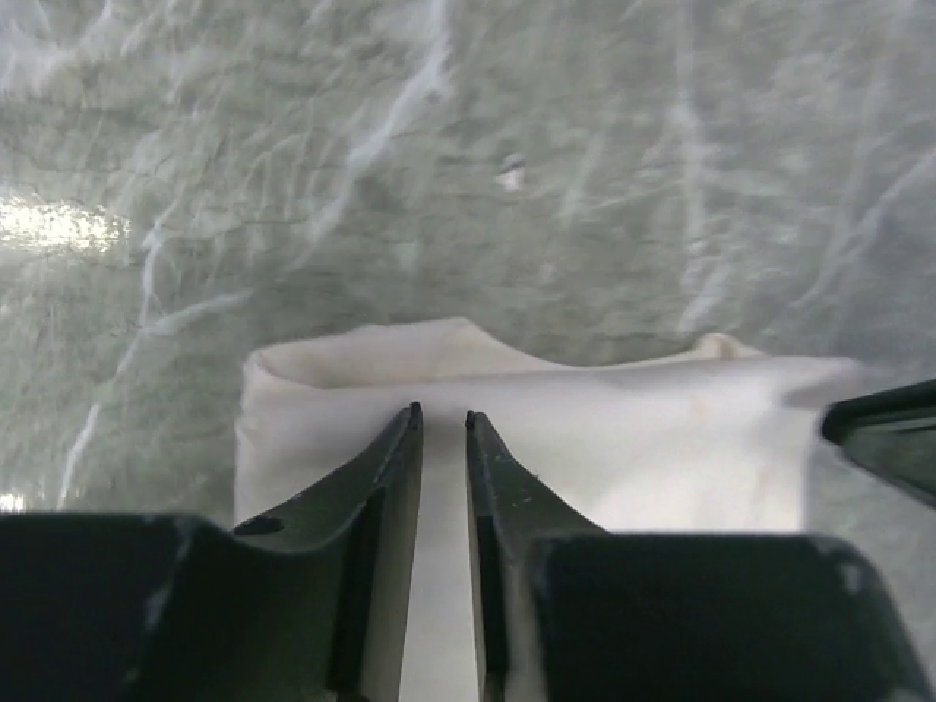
The axial distance from the jaws to the cloth at <688, 442> is 4.3 centimetres.
Lining my fingers up with the cloth at <688, 442> takes a sideways move of 9.8 centimetres right.
